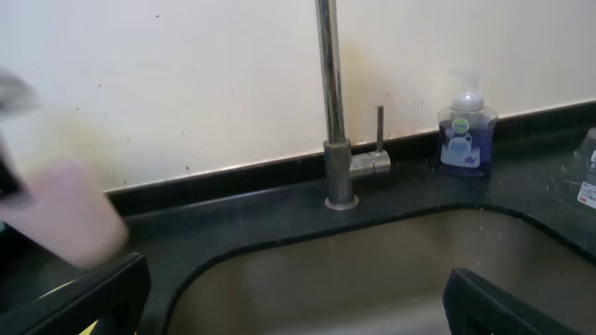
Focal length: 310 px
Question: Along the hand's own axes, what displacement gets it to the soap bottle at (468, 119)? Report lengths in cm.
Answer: Go 24.8 centimeters right, 7.1 centimeters down and 36.8 centimeters forward.

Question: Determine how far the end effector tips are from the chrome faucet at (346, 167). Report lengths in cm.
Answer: I estimate 32.9 centimeters.

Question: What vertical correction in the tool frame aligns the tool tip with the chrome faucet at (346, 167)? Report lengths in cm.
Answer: It's 11.7 centimeters down in the gripper's frame.

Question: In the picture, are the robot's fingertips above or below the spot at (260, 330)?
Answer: In the picture, the robot's fingertips are above the spot at (260, 330).

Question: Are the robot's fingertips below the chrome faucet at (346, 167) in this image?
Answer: Yes.

